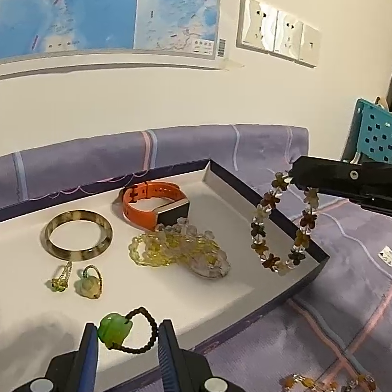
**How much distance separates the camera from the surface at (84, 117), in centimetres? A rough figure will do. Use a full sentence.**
The camera sees the surface at (84, 117) at a depth of 33cm.

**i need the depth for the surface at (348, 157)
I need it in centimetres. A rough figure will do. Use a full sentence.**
The camera sees the surface at (348, 157) at a depth of 90cm.

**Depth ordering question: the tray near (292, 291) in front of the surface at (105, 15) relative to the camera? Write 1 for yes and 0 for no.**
1

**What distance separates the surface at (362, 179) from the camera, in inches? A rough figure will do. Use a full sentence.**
The surface at (362, 179) sits 6in from the camera.

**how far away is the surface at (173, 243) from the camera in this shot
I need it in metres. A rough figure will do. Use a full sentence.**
In this image, the depth of the surface at (173, 243) is roughly 0.26m.

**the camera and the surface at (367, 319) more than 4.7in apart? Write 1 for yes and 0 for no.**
1

